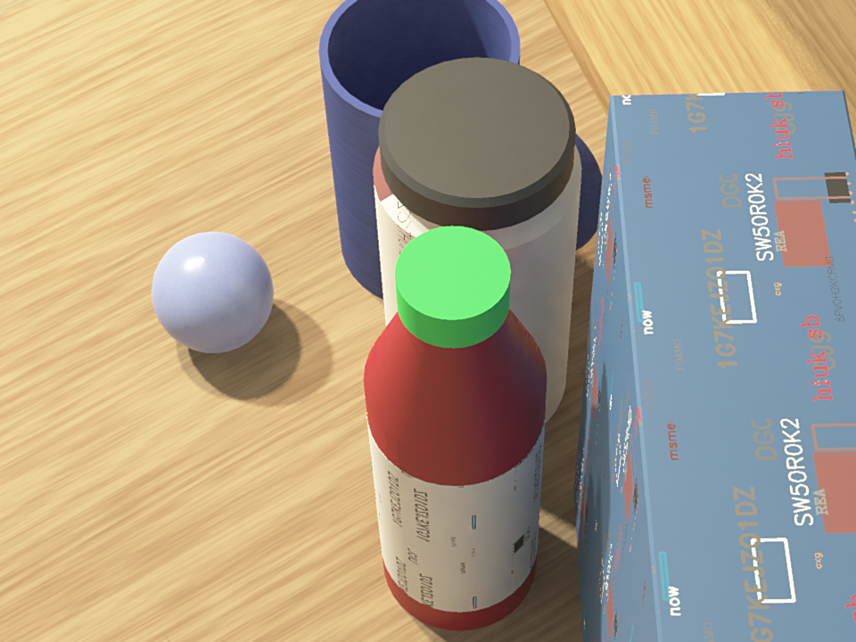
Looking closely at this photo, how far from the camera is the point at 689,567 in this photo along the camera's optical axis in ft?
1.131

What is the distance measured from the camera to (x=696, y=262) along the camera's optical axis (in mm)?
389

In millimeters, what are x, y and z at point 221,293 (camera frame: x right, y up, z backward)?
(-72, 10, -591)

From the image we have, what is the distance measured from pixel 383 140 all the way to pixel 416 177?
0.058ft

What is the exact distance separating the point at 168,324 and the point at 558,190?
0.172m

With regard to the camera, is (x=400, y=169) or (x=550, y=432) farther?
(x=550, y=432)

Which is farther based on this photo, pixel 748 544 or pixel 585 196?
pixel 585 196

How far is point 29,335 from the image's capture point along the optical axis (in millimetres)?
631

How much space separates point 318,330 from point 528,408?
0.177 m

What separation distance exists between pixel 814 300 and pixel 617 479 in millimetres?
70

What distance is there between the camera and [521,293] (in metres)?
0.518

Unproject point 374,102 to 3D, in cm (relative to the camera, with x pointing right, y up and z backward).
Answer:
(-2.0, 8.1, -62.5)

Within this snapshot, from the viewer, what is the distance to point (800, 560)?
0.345 metres

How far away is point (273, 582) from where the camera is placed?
1.871 ft

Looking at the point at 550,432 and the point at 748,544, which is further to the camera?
the point at 550,432

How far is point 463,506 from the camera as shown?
0.487m

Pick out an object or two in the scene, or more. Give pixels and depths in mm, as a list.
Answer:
- bottle (456, 434): 459 mm

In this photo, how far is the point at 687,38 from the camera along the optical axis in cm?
68.7
